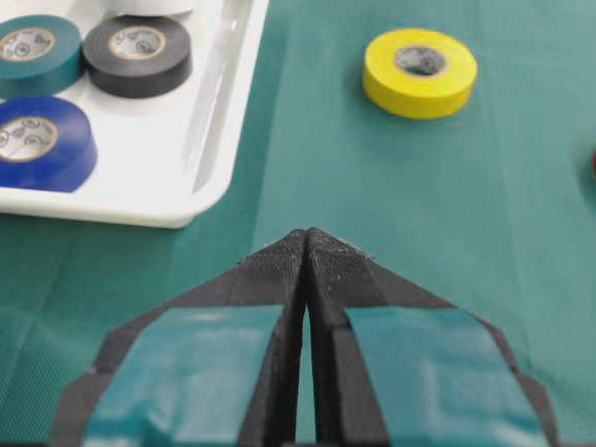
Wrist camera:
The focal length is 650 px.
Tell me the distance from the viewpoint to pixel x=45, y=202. About 31.1 cm.
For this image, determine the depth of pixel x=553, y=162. The depth is 41.8 cm.
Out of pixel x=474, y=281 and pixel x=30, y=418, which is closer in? Pixel x=30, y=418, by the look of it.
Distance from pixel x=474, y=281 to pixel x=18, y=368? It's about 22.9 cm.
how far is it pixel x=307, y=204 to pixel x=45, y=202 Just about 14.2 cm.
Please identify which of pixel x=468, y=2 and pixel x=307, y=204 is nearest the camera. Pixel x=307, y=204 is closest.
